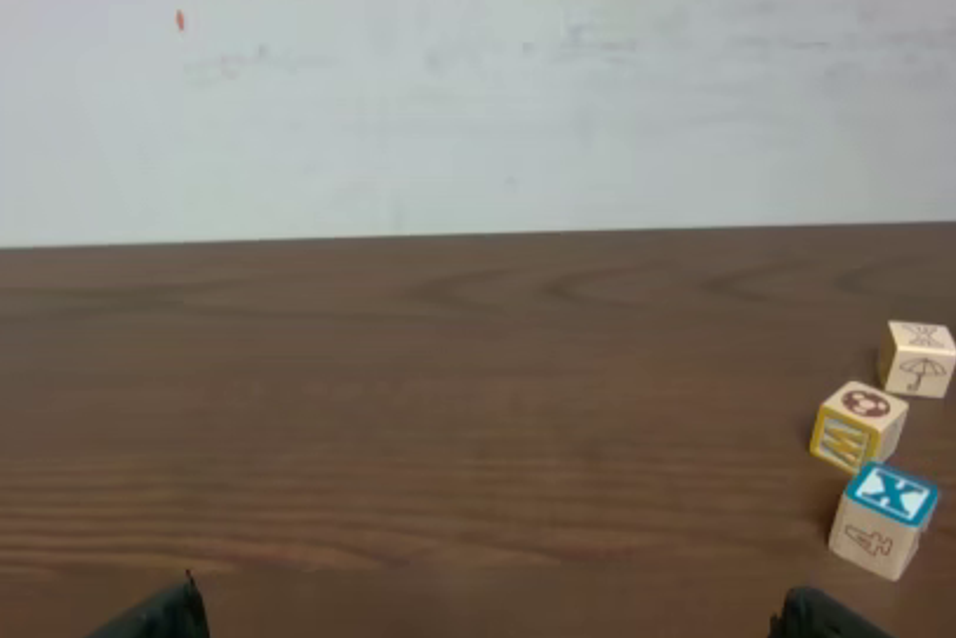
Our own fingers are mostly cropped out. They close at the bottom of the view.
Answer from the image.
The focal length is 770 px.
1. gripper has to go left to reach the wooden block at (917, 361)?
nope
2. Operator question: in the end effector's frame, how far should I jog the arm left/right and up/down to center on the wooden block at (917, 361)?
right 22.2 cm and down 10.5 cm
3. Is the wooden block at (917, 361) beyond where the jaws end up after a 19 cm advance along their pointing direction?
yep
